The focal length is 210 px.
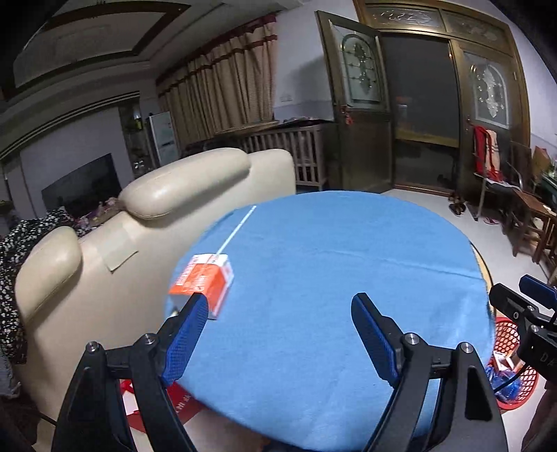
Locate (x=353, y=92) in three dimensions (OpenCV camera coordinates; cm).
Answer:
(73.5, -141.8, 161.4)

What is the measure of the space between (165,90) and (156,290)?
4.494 meters

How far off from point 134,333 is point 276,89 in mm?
3108

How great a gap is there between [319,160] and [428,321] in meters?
2.096

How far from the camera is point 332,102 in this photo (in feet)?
5.280

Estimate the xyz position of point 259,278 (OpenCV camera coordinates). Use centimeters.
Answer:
(-4.0, 8.8, 47.3)

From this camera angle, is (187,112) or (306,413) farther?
(187,112)

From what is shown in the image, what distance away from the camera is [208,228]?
71.6cm

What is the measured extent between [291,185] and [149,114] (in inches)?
162.94

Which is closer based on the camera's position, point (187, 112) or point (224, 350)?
point (224, 350)

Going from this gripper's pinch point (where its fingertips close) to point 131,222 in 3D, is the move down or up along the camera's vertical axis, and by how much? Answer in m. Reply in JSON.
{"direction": "up", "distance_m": 0.083}

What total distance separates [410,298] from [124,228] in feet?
2.349

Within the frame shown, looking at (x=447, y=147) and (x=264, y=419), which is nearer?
(x=264, y=419)

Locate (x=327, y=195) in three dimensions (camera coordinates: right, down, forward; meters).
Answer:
(0.200, -0.178, 0.842)

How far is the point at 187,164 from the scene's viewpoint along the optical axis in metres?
0.626

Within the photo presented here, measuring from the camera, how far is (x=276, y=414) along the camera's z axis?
0.708 feet

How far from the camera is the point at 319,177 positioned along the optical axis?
2224mm

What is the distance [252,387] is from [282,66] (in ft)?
10.534

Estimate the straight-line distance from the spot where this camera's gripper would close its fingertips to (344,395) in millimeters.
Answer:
225

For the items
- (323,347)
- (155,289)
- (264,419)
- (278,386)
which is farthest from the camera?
(155,289)

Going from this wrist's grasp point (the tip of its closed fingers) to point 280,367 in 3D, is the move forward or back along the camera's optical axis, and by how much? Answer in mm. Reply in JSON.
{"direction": "forward", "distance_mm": 154}

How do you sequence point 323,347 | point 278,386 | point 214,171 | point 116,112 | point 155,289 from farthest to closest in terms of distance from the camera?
point 116,112 → point 214,171 → point 155,289 → point 323,347 → point 278,386

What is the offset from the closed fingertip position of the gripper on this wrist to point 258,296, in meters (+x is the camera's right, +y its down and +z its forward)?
(-0.039, 0.083, 0.295)

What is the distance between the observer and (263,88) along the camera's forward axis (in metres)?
2.491

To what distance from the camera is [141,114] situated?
10.240ft

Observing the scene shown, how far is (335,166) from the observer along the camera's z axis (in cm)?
206.6

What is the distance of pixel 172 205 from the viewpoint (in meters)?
0.562
